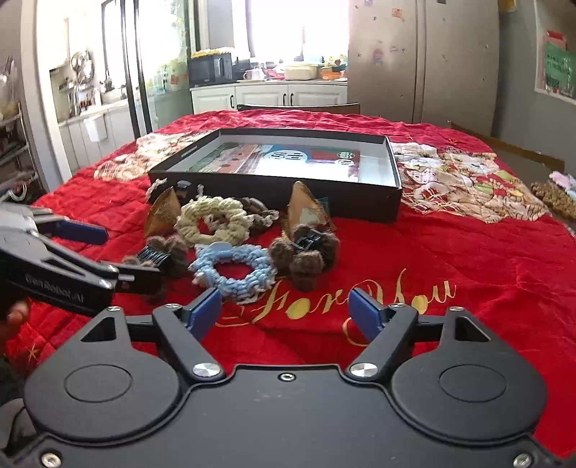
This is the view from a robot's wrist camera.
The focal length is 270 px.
Prompt: Find the distance between the spot at (400, 54) and the spot at (244, 45). Measure in cm. Answer in a sentence.
Response: Measured in 3D, the distance from the spot at (400, 54) to the spot at (244, 45) is 155.6 cm.

Prompt: So how far away from us is the spot at (376, 167) in this picture? Measure in cm. Answer in a sentence.
Response: The range from the camera to the spot at (376, 167) is 38.1 cm.

Prompt: From the camera's point of view, is the spot at (310, 44) or the spot at (456, 138) farther away? Answer in a sentence.
Response: Between the spot at (456, 138) and the spot at (310, 44), the greater distance from the camera belongs to the spot at (310, 44).

Prompt: What is the direct line distance between the spot at (310, 44) and the spot at (376, 167)? Measure in cm. Answer in a sentence.
Response: Measured in 3D, the distance from the spot at (310, 44) to the spot at (376, 167) is 216.5 cm.

Prompt: Does the spot at (83, 287) appear deeper in the image than the spot at (400, 54)?
Response: No.

Prompt: Compute the norm of the vector from the spot at (456, 138) to the spot at (491, 111). Measure in cm. Answer in a sentence.
Response: The vector from the spot at (456, 138) to the spot at (491, 111) has a length of 103.5 cm.

Prompt: Please tell me the depth of the spot at (244, 45) as seen from the camera. Measure in cm. Answer in a sentence.
Response: From where the picture was taken, the spot at (244, 45) is about 206.5 cm away.

Prompt: Distance of the spot at (491, 111) from the lens? Measure in cm. Answer in a sentence.
Response: The spot at (491, 111) has a depth from the camera of 111.1 cm.

